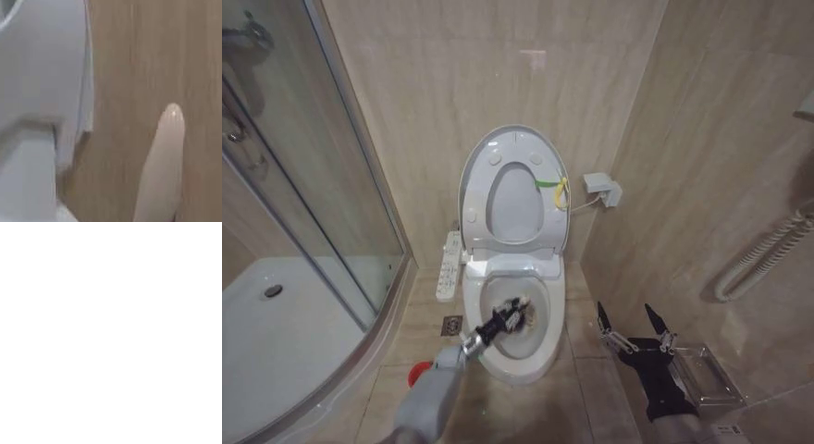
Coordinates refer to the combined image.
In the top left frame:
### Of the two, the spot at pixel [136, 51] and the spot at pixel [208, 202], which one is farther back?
The spot at pixel [136, 51]

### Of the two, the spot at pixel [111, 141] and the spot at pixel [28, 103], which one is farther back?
The spot at pixel [111, 141]

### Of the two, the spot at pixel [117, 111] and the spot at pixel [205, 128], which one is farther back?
The spot at pixel [117, 111]

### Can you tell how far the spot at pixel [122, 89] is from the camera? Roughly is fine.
81cm

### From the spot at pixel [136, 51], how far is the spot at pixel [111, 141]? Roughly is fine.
16cm

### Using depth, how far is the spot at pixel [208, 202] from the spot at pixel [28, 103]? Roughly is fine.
41cm

